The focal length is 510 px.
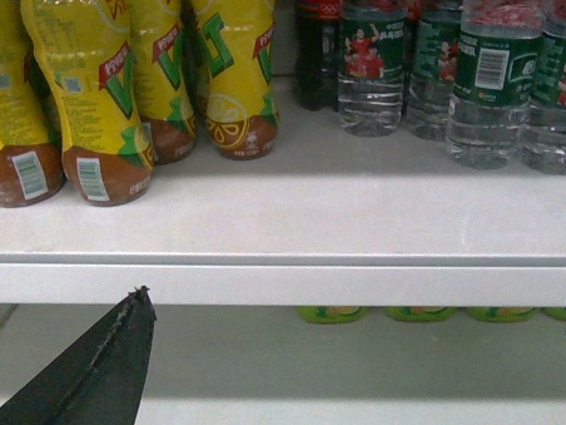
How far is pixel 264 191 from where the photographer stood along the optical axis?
0.42 meters

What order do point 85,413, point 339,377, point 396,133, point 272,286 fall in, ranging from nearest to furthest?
point 85,413 → point 272,286 → point 396,133 → point 339,377

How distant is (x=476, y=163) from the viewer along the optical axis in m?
0.44

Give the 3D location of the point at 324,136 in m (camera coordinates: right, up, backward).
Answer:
(0.043, 0.079, -0.515)

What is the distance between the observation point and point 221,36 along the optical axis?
0.40 meters

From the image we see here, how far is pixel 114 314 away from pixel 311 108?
1.673 feet

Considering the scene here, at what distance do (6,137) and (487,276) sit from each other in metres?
0.36

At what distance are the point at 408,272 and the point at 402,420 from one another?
25.9 cm

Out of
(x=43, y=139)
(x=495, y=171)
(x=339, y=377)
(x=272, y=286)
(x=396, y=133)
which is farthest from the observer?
(x=339, y=377)

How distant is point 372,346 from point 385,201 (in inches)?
10.57

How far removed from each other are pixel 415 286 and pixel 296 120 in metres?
0.27

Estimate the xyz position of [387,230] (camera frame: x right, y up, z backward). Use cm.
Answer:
(7.8, -1.3, -37.1)

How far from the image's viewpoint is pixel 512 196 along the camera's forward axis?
40.3cm

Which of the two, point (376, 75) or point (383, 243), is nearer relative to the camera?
point (383, 243)

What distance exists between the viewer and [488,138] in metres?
0.42

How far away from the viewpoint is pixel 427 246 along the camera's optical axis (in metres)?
0.35

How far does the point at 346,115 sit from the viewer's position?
1.676ft

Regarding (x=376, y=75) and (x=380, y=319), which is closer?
(x=376, y=75)

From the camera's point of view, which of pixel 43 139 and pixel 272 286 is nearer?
pixel 272 286

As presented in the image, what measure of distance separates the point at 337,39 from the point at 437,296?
0.29m

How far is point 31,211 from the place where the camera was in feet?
1.33

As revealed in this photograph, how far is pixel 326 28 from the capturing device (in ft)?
1.66

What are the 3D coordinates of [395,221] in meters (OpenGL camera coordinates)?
(0.085, -0.007, -0.379)
